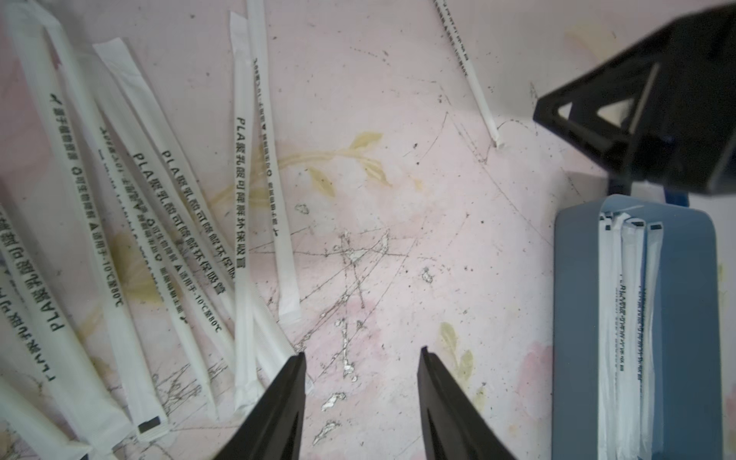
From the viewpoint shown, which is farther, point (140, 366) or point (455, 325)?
point (455, 325)

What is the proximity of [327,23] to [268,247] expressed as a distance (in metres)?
0.164

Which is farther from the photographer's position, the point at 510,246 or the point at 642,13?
the point at 642,13

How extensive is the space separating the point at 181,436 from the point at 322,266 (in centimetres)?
12.5

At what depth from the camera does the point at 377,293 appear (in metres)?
0.197

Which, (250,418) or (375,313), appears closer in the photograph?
(250,418)

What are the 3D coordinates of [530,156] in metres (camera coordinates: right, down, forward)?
(0.164, -0.063, 0.252)

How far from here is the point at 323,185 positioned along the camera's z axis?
189 millimetres

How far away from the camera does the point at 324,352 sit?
18.3cm

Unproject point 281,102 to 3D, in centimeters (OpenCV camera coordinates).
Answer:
(-5.8, -8.1, 18.3)

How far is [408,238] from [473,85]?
0.147 metres

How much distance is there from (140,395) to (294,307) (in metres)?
0.095

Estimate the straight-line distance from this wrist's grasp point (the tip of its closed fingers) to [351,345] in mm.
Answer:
99

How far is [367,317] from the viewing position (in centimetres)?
19.4

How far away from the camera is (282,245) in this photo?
0.583ft

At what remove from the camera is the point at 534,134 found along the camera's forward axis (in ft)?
0.836

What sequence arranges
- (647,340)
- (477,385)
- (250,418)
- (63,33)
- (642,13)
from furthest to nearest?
(642,13) > (647,340) > (477,385) > (63,33) > (250,418)

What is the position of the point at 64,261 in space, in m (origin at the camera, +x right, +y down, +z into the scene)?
(-0.166, 0.019, 0.143)

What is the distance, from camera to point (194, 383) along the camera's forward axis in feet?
0.519

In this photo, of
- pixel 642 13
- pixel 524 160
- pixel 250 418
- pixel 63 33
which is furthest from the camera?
pixel 642 13

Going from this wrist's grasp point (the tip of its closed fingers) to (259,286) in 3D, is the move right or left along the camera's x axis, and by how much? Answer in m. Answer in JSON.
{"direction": "left", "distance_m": 0.069}

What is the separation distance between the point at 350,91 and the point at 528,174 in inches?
7.27

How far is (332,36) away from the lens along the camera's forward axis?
19.7 cm

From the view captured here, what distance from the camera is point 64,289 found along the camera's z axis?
0.466 ft

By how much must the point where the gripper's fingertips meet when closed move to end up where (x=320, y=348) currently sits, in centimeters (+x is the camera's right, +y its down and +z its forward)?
(-3.1, 3.1, 8.7)

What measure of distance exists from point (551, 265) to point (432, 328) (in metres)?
0.142

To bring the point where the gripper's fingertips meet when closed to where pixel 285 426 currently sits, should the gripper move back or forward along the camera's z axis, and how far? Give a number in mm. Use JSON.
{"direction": "back", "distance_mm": 21}
